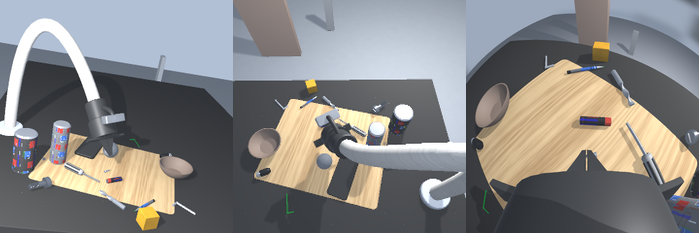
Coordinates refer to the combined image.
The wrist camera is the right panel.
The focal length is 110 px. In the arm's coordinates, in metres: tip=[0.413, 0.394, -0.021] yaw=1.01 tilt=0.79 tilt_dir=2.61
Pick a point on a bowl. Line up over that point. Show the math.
Bowl: at (492, 106)
Where the gripper would land if lowered straight down: (587, 155)
Error right in the picture: about -0.242 m
Error up in the picture: about 0.102 m
Picture right, in the arm's axes = (cos(yaw), sin(yaw)) = (cos(1.01), sin(1.01)) = (0.532, 0.847)
Picture up, in the arm's axes = (-sin(yaw), cos(yaw)) = (-0.847, 0.532)
Move = error right * picture right + error up * picture up = -0.242 * (0.532, 0.847) + 0.102 * (-0.847, 0.532) = (-0.215, -0.151) m
Goal = tip + move = (0.413, 0.394) + (-0.215, -0.151) = (0.198, 0.243) m
Length of the move = sqrt((-0.215)^2 + (-0.151)^2) = 0.263 m
Lined up already (within 0.02 m)? 0.263 >= 0.02, so no
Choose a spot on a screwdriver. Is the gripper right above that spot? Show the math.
Screwdriver: at (648, 161)
Where the gripper would land if lowered straight down: (587, 155)
Error right in the picture: about 0.091 m
Error up in the picture: about -0.017 m
Picture right, in the arm's axes = (cos(yaw), sin(yaw)) = (cos(1.01), sin(1.01)) = (0.532, 0.847)
Picture up, in the arm's axes = (-sin(yaw), cos(yaw)) = (-0.847, 0.532)
Move = error right * picture right + error up * picture up = 0.091 * (0.532, 0.847) + (-0.017) * (-0.847, 0.532) = (0.063, 0.068) m
Goal = tip + move = (0.413, 0.394) + (0.063, 0.068) = (0.476, 0.462) m
Length of the move = sqrt(0.063^2 + 0.068^2) = 0.093 m
Lined up (within 0.02 m)? 0.093 >= 0.02, so no
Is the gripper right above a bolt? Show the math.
Bolt: at (692, 137)
Where the gripper would land if lowered straight down: (587, 155)
Error right in the picture: about 0.207 m
Error up in the picture: about 0.006 m
Picture right, in the arm's axes = (cos(yaw), sin(yaw)) = (cos(1.01), sin(1.01)) = (0.532, 0.847)
Picture up, in the arm's axes = (-sin(yaw), cos(yaw)) = (-0.847, 0.532)
Move = error right * picture right + error up * picture up = 0.207 * (0.532, 0.847) + 0.006 * (-0.847, 0.532) = (0.105, 0.179) m
Goal = tip + move = (0.413, 0.394) + (0.105, 0.179) = (0.518, 0.573) m
Length of the move = sqrt(0.105^2 + 0.179^2) = 0.208 m
Lined up (within 0.02 m)? 0.208 >= 0.02, so no
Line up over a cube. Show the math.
Cube: at (601, 51)
Where the gripper would land if lowered straight down: (587, 155)
Error right in the picture: about 0.039 m
Error up in the picture: about 0.227 m
Picture right, in the arm's axes = (cos(yaw), sin(yaw)) = (cos(1.01), sin(1.01)) = (0.532, 0.847)
Picture up, in the arm's axes = (-sin(yaw), cos(yaw)) = (-0.847, 0.532)
Move = error right * picture right + error up * picture up = 0.039 * (0.532, 0.847) + 0.227 * (-0.847, 0.532) = (-0.172, 0.154) m
Goal = tip + move = (0.413, 0.394) + (-0.172, 0.154) = (0.241, 0.548) m
Length of the move = sqrt((-0.172)^2 + 0.154^2) = 0.231 m
Lined up already (within 0.02 m)? 0.231 >= 0.02, so no
